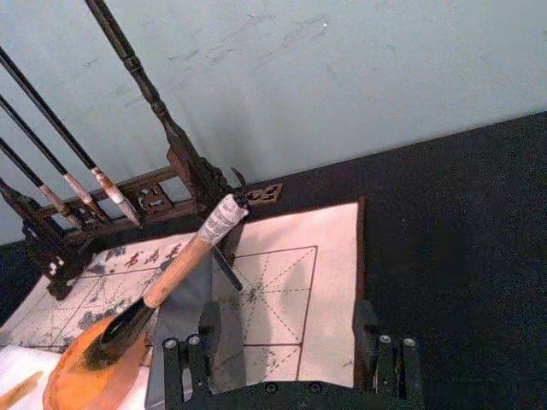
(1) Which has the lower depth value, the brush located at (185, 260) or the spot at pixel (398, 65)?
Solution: brush located at (185, 260)
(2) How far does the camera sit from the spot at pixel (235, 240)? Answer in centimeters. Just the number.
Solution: 36.4
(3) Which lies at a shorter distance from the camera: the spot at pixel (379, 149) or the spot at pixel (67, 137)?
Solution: spot at pixel (67, 137)
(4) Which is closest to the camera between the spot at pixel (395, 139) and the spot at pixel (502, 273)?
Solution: spot at pixel (502, 273)
